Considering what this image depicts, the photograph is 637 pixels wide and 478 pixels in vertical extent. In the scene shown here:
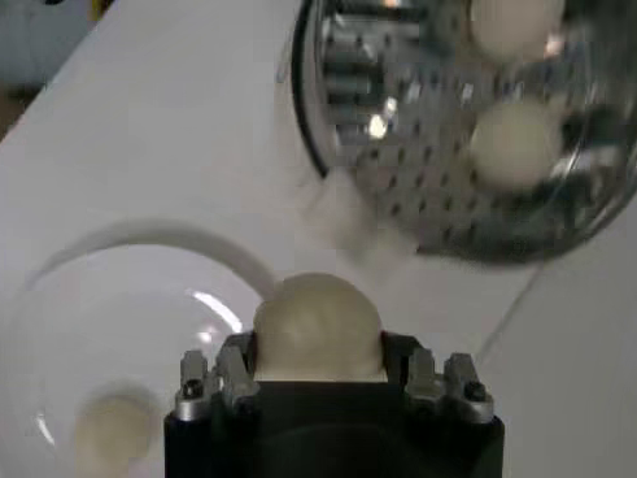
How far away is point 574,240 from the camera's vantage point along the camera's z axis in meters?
0.332

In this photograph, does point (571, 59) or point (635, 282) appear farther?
point (635, 282)

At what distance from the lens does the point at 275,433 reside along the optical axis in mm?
134

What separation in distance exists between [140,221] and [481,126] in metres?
0.349

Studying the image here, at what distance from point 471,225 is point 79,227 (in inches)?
15.35

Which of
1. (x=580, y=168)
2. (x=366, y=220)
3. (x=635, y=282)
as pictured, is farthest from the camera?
(x=635, y=282)

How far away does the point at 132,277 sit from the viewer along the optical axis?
1.432ft

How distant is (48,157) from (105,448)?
30.5cm

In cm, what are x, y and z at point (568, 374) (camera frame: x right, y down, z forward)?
(33.2, 18.0, 57.5)

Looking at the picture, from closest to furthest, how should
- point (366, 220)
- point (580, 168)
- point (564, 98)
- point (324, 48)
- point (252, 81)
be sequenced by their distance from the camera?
point (366, 220)
point (324, 48)
point (580, 168)
point (564, 98)
point (252, 81)

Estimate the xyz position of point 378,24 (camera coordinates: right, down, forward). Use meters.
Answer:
(0.048, -0.175, 0.348)

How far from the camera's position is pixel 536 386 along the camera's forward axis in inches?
22.19

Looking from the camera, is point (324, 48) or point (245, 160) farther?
point (245, 160)

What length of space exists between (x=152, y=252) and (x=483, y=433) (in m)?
0.371

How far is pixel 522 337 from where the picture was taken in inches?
21.95

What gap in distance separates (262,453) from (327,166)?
0.751 feet

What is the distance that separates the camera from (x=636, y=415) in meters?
0.611

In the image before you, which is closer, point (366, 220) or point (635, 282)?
point (366, 220)

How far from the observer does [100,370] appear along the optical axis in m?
0.447

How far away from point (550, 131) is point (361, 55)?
16.4 centimetres

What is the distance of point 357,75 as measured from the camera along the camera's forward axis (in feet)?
1.138

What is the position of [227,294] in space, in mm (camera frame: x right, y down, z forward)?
(-100, 60, 460)

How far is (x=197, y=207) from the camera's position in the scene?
1.521 ft
